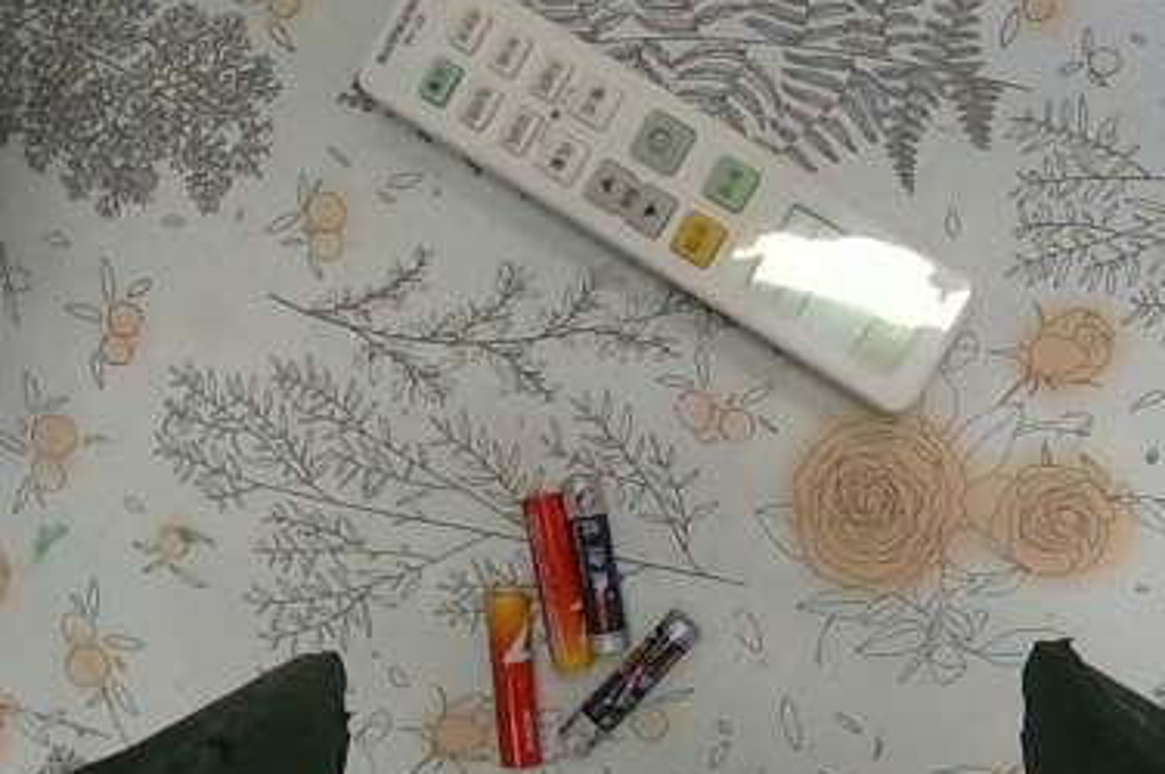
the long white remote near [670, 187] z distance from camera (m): 0.270
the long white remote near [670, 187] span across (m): 0.035
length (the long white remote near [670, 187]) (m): 0.146
